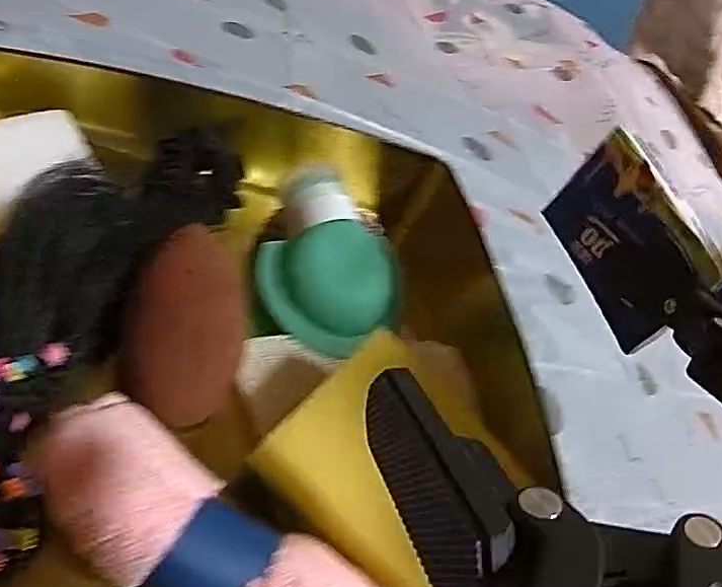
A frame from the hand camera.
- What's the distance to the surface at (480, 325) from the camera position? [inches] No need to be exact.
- I'd say 12 in.
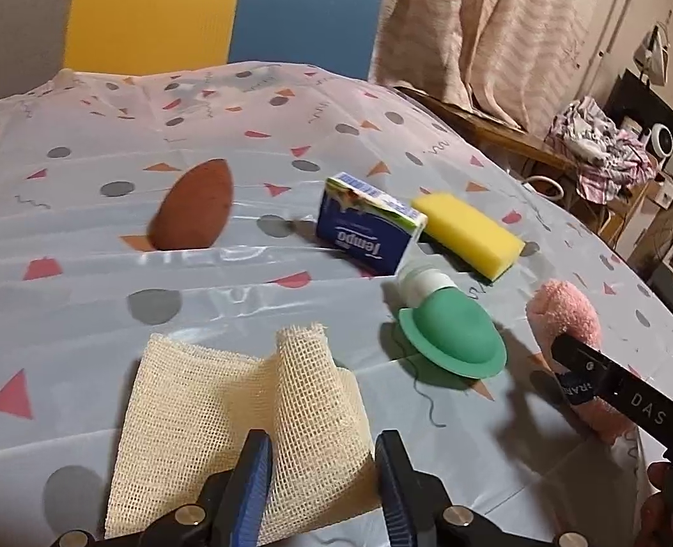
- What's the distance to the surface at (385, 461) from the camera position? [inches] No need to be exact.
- I'd say 4 in.
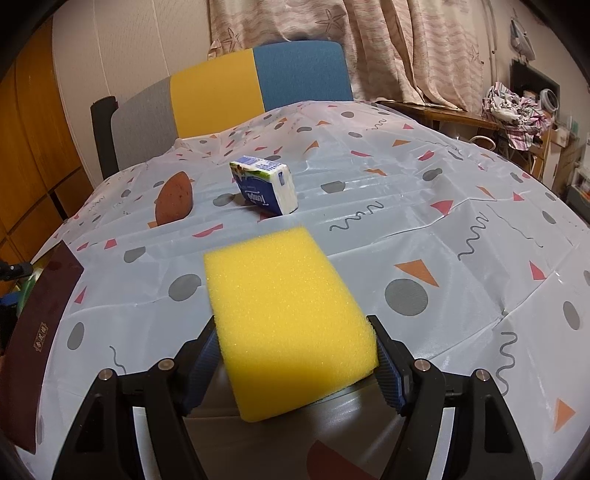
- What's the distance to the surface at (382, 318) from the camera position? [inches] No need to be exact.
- I'd say 5 in.
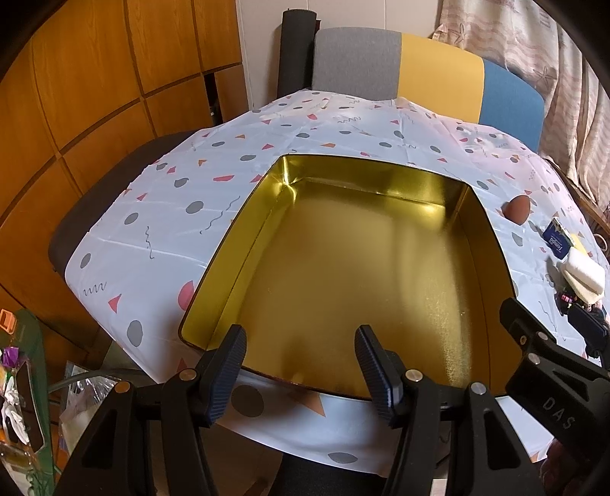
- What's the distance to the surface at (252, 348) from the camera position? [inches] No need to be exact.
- I'd say 8 in.
